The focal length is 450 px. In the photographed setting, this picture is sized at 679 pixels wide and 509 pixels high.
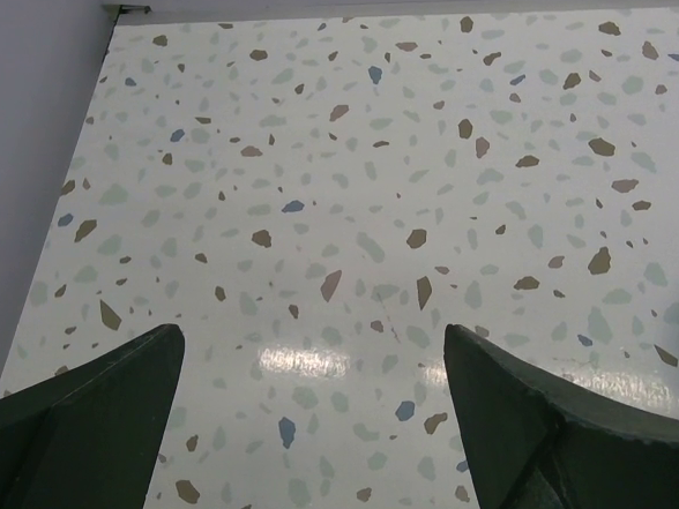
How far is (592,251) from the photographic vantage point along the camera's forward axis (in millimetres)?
349

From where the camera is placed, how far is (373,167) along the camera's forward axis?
1.306ft

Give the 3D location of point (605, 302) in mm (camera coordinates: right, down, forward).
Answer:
(199, 36, 334)

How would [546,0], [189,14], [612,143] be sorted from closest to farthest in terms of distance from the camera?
1. [612,143]
2. [546,0]
3. [189,14]

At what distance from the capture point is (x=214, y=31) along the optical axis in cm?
48.0

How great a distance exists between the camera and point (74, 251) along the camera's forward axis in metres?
0.409

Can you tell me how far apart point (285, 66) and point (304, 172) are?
0.125m

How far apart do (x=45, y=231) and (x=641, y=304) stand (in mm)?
521

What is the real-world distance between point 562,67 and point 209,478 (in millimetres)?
456

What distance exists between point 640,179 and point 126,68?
504 mm

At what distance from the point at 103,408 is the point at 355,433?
257 millimetres

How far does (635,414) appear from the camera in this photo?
0.252 ft

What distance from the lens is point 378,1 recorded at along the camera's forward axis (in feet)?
1.522

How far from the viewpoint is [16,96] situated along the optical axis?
1.369 feet

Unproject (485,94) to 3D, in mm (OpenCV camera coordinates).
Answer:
(133, -146, 409)

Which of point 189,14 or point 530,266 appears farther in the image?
point 189,14

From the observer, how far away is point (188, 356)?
0.361m

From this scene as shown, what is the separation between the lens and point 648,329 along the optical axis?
32.4 centimetres

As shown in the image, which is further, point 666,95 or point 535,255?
point 666,95

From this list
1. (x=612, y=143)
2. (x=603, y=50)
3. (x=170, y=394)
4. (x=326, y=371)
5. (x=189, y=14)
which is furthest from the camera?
(x=189, y=14)

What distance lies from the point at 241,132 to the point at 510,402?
389 millimetres

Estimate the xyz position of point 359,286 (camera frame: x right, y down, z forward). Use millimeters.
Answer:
(16, 26, 363)

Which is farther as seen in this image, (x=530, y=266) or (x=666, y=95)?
(x=666, y=95)
